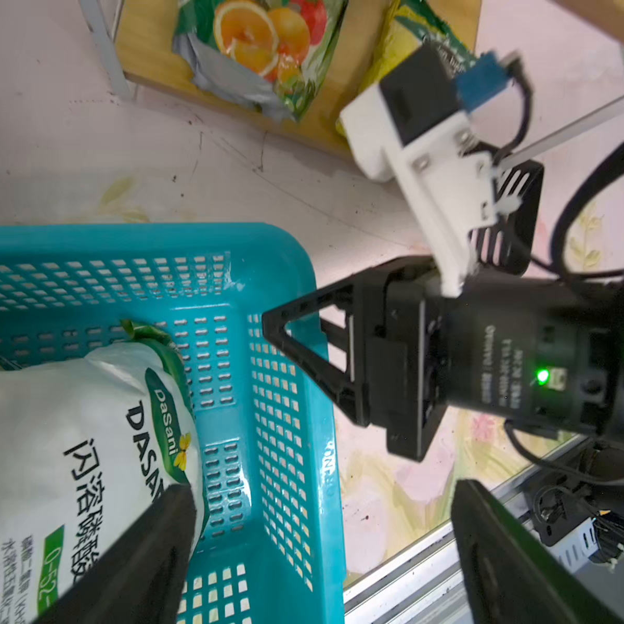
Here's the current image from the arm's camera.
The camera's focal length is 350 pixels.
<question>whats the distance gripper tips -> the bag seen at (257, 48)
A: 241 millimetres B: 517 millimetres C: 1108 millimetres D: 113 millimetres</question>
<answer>A</answer>
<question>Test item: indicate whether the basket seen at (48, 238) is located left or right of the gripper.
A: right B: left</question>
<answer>B</answer>
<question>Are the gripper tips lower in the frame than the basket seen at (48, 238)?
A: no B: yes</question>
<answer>B</answer>
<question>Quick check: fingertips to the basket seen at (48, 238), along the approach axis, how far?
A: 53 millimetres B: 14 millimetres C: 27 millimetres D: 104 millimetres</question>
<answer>D</answer>
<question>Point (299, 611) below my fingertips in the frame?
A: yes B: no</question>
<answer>A</answer>
